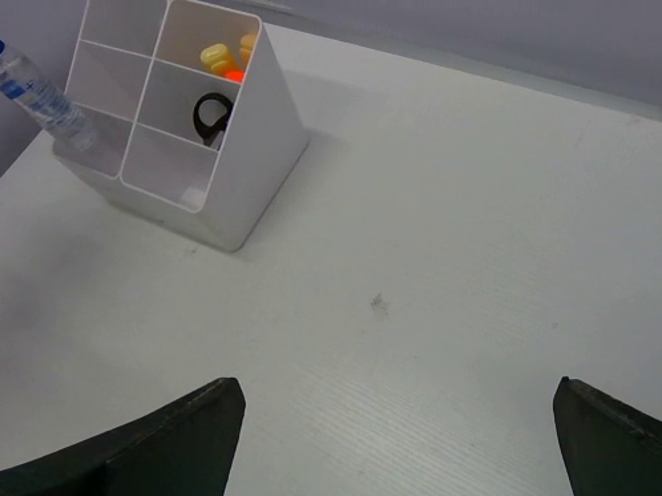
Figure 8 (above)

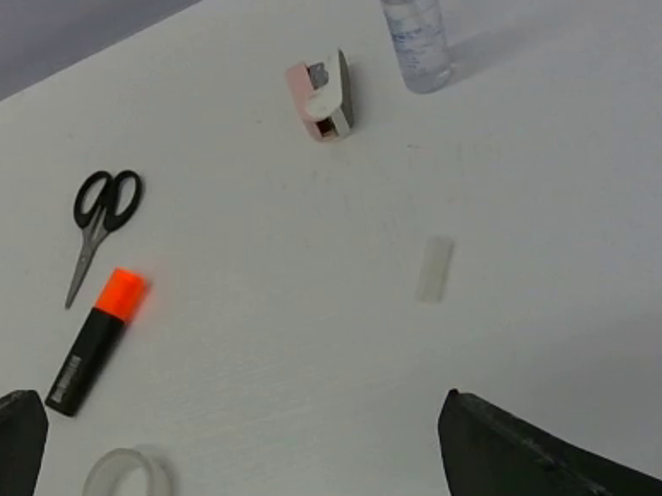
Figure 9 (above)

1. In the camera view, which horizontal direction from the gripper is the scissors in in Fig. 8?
left
